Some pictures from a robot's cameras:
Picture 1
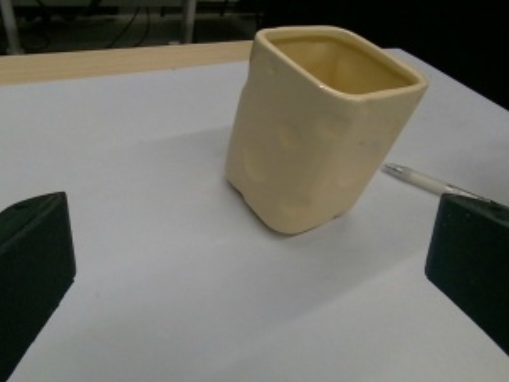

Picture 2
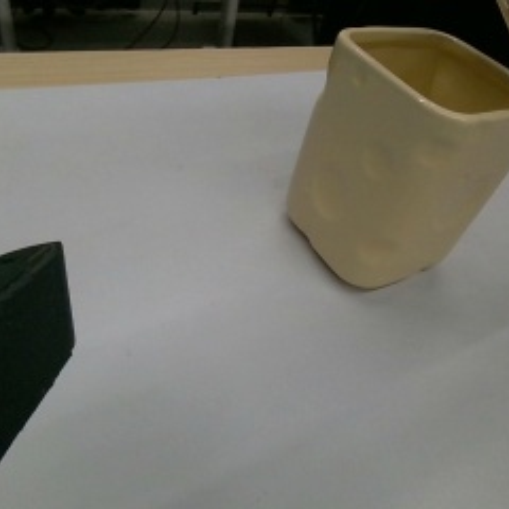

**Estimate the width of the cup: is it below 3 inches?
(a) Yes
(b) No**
(b) No

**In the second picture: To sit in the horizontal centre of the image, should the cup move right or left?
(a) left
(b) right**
(a) left

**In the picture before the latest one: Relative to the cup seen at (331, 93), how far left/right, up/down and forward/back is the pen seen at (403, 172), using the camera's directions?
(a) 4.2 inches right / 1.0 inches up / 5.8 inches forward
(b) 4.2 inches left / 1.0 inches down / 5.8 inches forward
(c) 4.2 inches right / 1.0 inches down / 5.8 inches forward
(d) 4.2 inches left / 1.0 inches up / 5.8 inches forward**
(c) 4.2 inches right / 1.0 inches down / 5.8 inches forward

